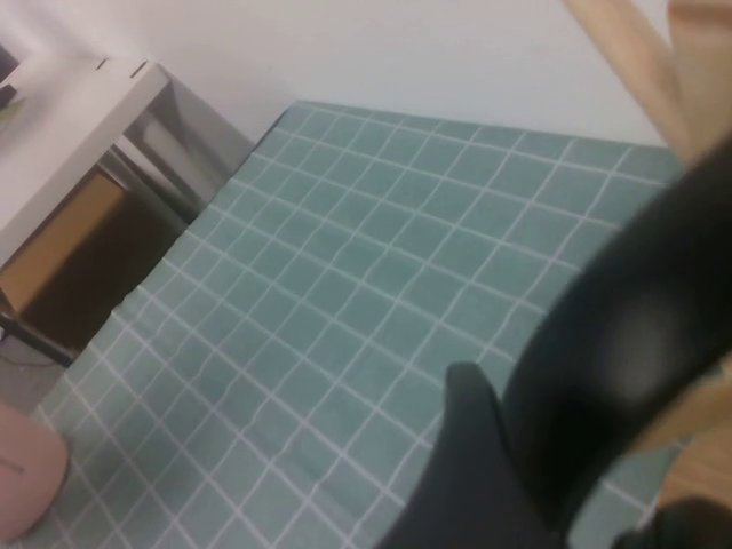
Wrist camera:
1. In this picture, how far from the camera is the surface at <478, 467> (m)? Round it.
0.08 m
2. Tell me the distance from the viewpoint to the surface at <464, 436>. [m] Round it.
0.09 m
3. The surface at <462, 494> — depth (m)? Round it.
0.07 m
